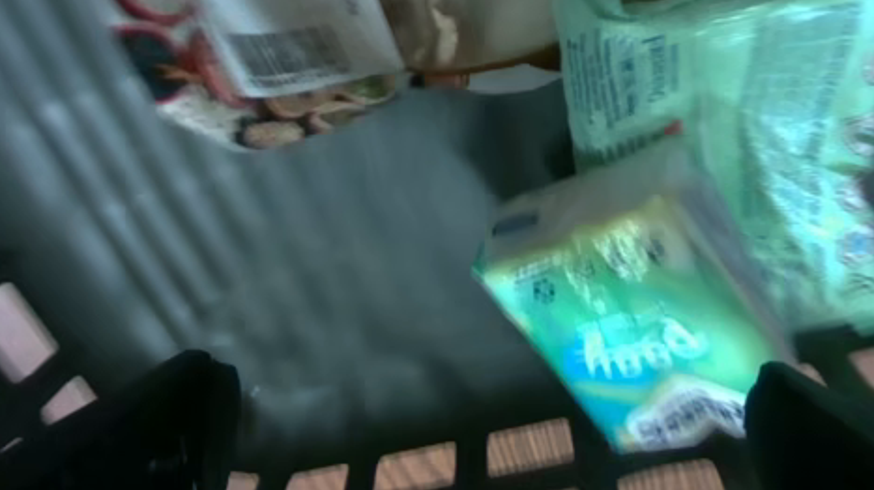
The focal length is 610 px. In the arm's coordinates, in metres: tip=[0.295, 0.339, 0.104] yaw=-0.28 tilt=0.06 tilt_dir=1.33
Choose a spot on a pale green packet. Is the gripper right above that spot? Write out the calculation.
Pale green packet: at (753, 60)
Spot straight below the gripper: (483, 251)
Offset right in the image ≈ 0.055 m
Offset up in the image ≈ 0.042 m
Image right, in the arm's axes = (cos(yaw), sin(yaw)) = (cos(-0.28), sin(-0.28)) = (0.961, -0.276)
Image up, in the arm's axes = (-sin(yaw), cos(yaw)) = (0.276, 0.961)
Move = offset right * image right + offset up * image up = 0.055 * (0.961, -0.276) + 0.042 * (0.276, 0.961) = (0.064, 0.025) m
Target = tip + move = (0.295, 0.339) + (0.064, 0.025) = (0.359, 0.364) m
Length of the move = sqrt(0.064^2 + 0.025^2) = 0.069 m
Lined up (within 0.02 m)? 0.069 >= 0.02, so no
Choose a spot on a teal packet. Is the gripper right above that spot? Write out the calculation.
Teal packet: at (616, 268)
Spot straight below the gripper: (483, 251)
Offset right in the image ≈ 0.028 m
Offset up in the image ≈ 0.001 m
Image right, in the arm's axes = (cos(yaw), sin(yaw)) = (cos(-0.28), sin(-0.28)) = (0.961, -0.276)
Image up, in the arm's axes = (-sin(yaw), cos(yaw)) = (0.276, 0.961)
Move = offset right * image right + offset up * image up = 0.028 * (0.961, -0.276) + 0.001 * (0.276, 0.961) = (0.027, -0.007) m
Target = tip + move = (0.295, 0.339) + (0.027, -0.007) = (0.322, 0.332) m
Length of the move = sqrt(0.027^2 + (-0.007)^2) = 0.028 m
Lined up (within 0.02 m)? 0.028 >= 0.02, so no
